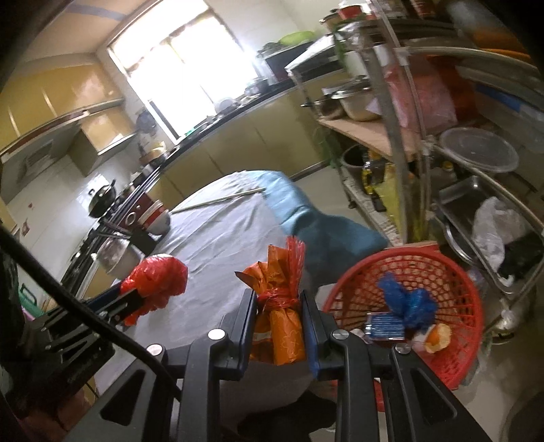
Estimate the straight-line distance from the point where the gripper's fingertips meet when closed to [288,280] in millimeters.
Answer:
22

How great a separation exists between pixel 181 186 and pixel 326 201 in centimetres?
122.8

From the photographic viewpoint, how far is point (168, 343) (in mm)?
327

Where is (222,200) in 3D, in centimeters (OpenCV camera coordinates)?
(-16.6, -12.3, 63.1)

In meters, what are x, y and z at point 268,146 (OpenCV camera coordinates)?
(-0.058, -0.734, 1.518)

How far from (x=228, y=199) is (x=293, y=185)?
0.215m

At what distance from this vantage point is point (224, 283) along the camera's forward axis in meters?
0.365

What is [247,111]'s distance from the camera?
52.59 inches

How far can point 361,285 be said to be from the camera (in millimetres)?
326

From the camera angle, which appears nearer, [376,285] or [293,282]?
[293,282]

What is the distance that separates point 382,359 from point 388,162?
2.260 ft

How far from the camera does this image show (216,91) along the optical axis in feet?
5.545

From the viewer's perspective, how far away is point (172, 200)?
5.135ft

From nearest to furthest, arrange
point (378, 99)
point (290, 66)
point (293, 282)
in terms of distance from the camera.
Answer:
point (293, 282) < point (378, 99) < point (290, 66)

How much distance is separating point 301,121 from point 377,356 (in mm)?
1651

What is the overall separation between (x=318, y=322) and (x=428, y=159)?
1.418ft

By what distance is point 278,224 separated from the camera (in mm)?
378

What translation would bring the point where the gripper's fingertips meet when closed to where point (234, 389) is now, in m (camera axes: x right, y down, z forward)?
(-0.057, 0.164, 0.097)

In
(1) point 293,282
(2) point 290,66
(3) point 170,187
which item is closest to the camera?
(1) point 293,282

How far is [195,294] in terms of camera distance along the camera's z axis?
15.20 inches

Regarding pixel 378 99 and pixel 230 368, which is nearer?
pixel 230 368

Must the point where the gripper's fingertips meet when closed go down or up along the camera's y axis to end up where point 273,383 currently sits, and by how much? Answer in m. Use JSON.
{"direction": "down", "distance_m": 0.170}

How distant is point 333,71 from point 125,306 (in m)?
1.741

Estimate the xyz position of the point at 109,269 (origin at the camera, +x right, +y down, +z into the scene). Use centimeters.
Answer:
(-62.8, 11.1, 60.1)

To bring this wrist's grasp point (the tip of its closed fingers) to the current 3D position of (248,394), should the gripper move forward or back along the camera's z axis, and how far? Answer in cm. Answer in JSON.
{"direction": "forward", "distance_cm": 10.4}

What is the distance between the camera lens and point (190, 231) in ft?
1.987

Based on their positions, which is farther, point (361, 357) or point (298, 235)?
point (298, 235)
